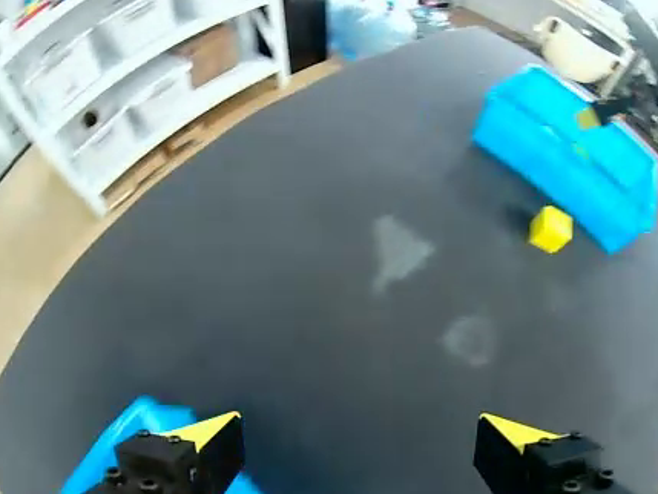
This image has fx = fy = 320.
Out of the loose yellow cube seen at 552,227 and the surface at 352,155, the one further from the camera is the surface at 352,155.
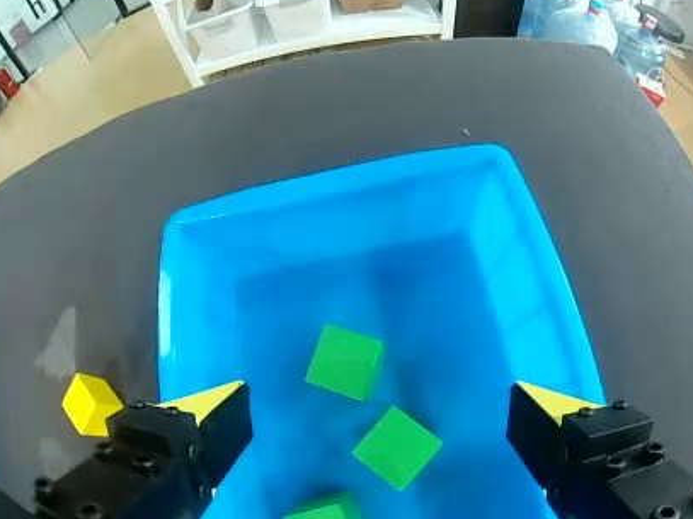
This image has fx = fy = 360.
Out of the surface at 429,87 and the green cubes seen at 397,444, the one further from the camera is the surface at 429,87.
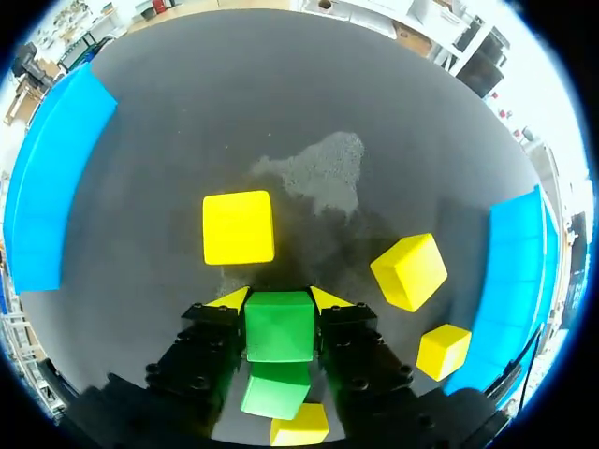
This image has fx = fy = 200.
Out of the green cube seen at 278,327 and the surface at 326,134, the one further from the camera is the surface at 326,134.
